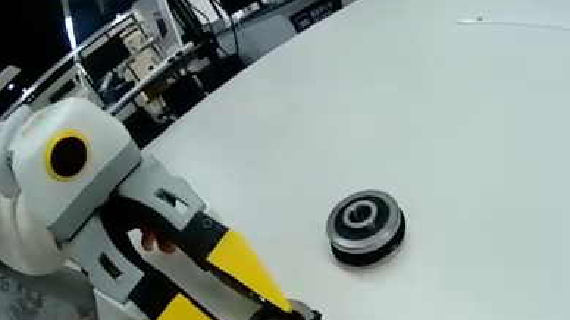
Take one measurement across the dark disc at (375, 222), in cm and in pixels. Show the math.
Physical size ~ 4.0 cm
Opposite edges: (331, 245), (400, 210)
Apparent size = sqrt((400 - 331)**2 + (245 - 210)**2) = 77 px
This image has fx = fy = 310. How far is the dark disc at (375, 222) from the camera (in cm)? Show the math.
Distance = focal length * physical size / apparent size = 310 * 4.0 / 77 = 16.1 cm
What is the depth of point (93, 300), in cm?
27.9
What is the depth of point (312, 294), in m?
0.16
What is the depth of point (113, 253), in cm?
15.1
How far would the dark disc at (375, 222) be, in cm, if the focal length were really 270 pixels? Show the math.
Distance = focal length * physical size / apparent size = 270 * 4.0 / 77 = 14.0 cm
